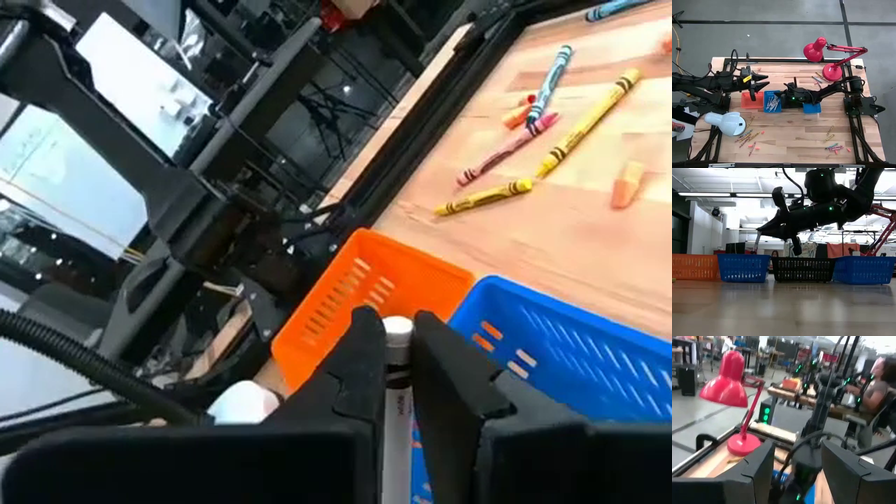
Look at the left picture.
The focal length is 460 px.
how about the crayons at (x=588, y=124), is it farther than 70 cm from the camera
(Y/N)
N
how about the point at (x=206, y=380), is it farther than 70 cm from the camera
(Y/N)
N
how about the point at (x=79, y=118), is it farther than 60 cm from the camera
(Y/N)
N
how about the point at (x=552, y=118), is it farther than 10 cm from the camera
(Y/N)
Y
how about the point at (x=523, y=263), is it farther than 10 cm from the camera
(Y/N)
Y
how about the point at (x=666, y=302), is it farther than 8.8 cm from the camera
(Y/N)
Y
